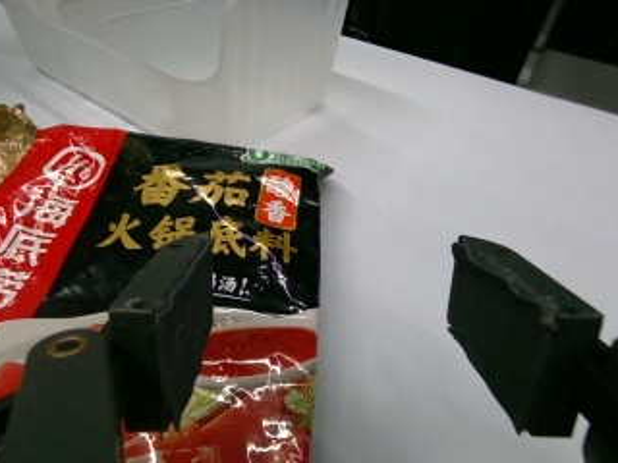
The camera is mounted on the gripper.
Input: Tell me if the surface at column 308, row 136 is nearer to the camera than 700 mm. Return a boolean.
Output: True
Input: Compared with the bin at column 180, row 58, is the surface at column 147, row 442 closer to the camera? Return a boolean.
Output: True
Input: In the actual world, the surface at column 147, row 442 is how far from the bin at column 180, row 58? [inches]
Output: 13.6 in
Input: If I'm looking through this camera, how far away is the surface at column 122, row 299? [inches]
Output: 2.7 in
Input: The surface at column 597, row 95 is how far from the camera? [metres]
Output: 1.421 m
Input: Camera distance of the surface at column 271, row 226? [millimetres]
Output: 170 mm
